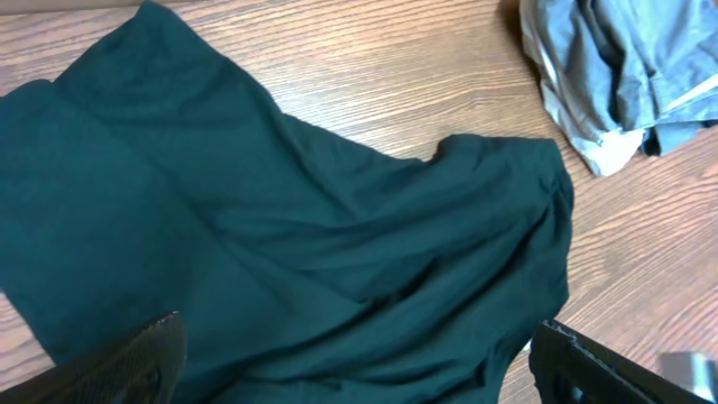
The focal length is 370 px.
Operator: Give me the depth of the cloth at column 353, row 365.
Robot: 34.1 cm or so.
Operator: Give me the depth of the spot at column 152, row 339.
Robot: 8.0 cm or so.
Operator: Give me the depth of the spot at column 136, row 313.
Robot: 29.9 cm or so.
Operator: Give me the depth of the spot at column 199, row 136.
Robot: 34.1 cm or so.
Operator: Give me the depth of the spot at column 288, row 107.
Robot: 37.8 cm or so.
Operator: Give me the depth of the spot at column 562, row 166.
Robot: 47.2 cm or so.
